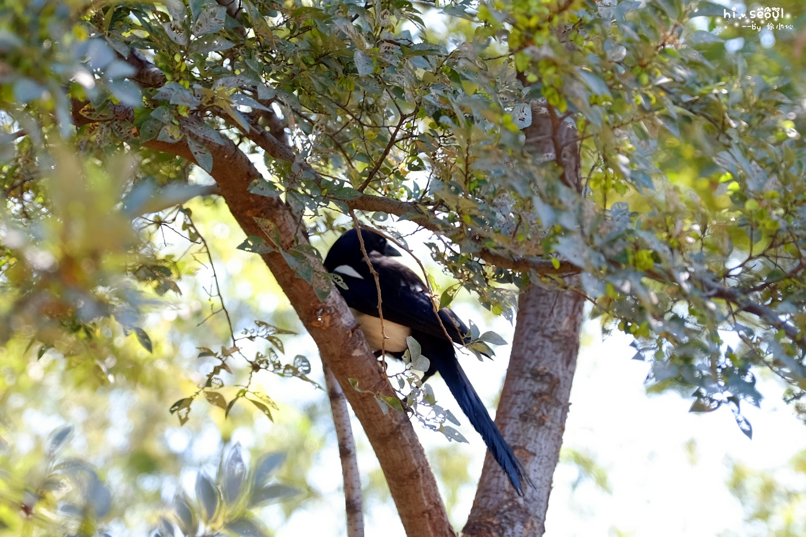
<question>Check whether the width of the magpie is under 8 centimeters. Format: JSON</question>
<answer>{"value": false}</answer>
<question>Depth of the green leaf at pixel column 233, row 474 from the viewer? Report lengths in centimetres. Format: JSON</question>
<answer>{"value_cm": 71.4}</answer>
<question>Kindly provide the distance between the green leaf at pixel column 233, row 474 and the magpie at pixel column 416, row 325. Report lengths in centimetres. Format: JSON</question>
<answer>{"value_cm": 59.6}</answer>
